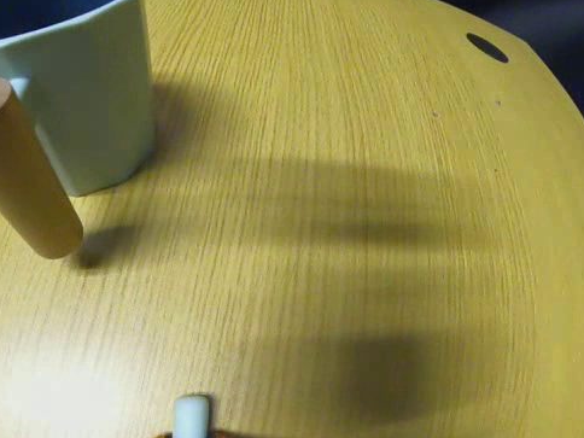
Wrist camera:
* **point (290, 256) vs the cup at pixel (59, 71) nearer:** cup at pixel (59, 71)
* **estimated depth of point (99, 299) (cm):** 14.1
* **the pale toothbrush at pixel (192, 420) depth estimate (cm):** 11.8
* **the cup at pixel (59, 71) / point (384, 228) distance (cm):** 15.5
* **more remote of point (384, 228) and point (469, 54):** point (469, 54)
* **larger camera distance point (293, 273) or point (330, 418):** point (293, 273)
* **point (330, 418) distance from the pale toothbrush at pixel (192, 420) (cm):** 5.6
